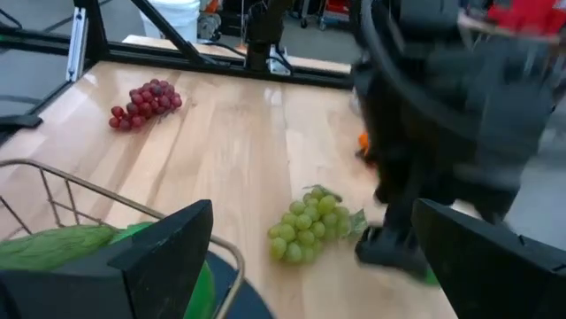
**Distance and direction, both horizontal and vertical, from the gripper's aim to the cucumber seen at (40, 252)? In inches, please. Round it.**
left 7 inches, down 3 inches

**From where this photo was taken, how far away is the cucumber seen at (40, 252)? In inches, please. Round it.**
8 inches

